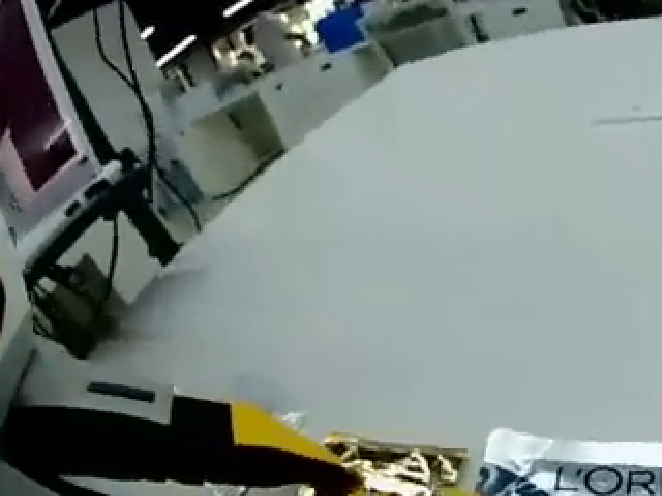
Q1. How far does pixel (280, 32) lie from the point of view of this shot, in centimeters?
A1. 383.3 cm.

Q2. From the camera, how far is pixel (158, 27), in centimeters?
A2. 475.0 cm, roughly.

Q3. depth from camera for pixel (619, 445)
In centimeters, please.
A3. Somewhere near 11.1 cm.

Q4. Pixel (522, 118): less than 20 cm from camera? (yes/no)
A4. no

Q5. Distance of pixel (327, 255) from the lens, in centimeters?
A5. Roughly 32.1 cm from the viewpoint.

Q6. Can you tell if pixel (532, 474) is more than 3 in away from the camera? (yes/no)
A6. yes

